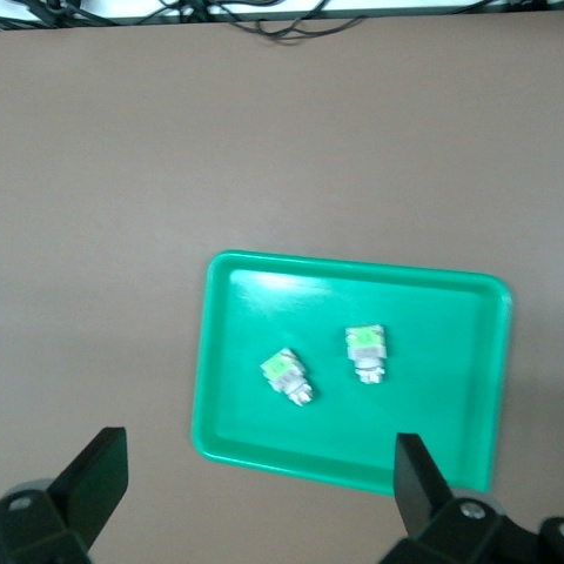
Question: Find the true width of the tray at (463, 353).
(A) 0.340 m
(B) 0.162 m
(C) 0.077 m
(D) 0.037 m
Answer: A

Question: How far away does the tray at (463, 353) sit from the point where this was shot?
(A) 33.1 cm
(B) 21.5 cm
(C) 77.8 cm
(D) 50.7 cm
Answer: D

